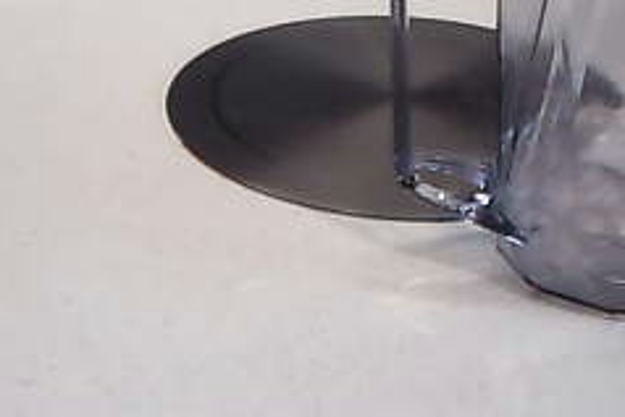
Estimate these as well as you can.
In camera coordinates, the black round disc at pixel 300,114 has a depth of 423 mm.
